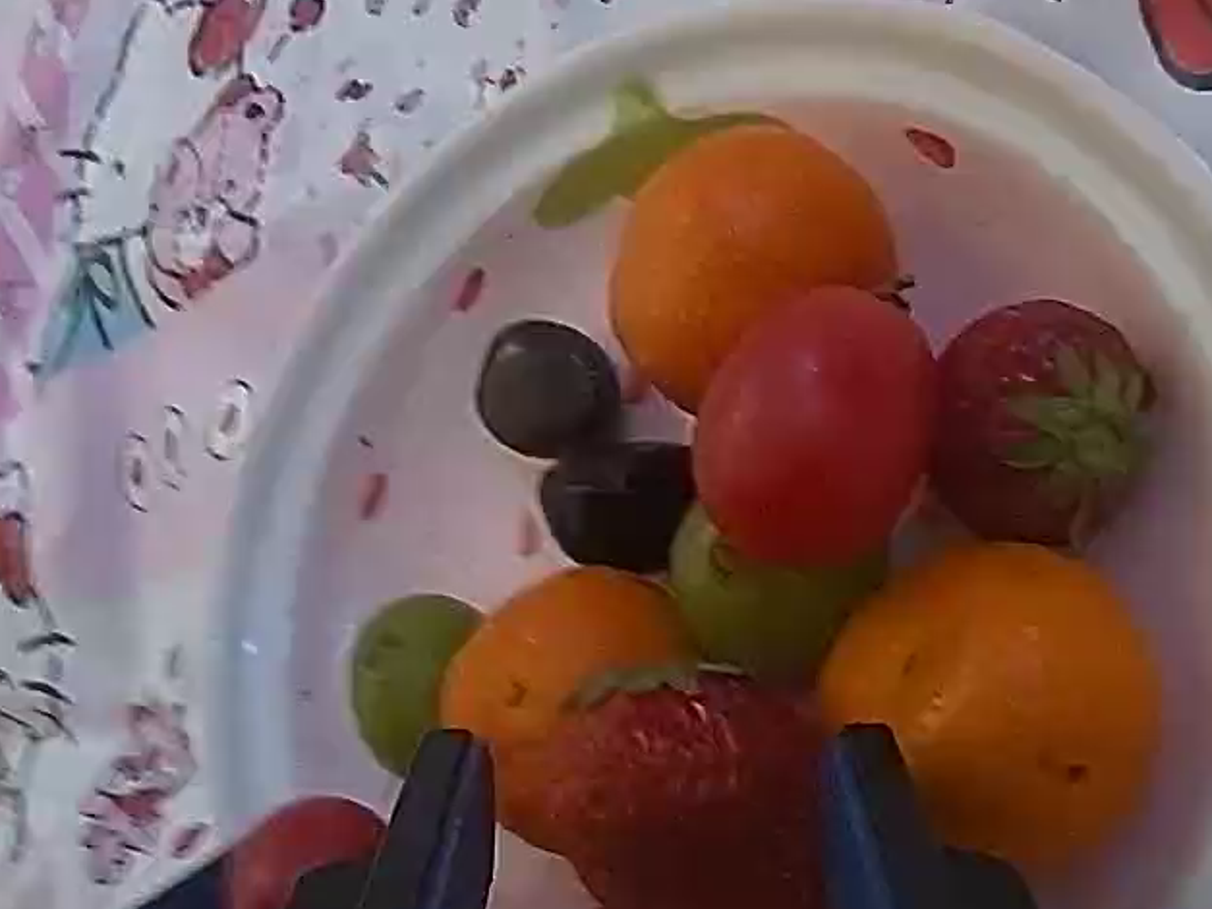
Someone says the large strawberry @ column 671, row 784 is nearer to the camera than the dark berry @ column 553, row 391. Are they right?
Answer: Yes
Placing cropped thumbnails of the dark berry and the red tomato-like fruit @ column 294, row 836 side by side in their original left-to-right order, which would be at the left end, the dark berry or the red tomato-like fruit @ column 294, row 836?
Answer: The red tomato-like fruit
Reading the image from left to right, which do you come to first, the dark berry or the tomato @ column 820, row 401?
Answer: The dark berry
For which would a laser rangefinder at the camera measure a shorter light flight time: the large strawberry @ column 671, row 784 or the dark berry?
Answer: The large strawberry
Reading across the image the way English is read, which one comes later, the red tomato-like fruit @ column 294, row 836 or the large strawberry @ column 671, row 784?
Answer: The large strawberry
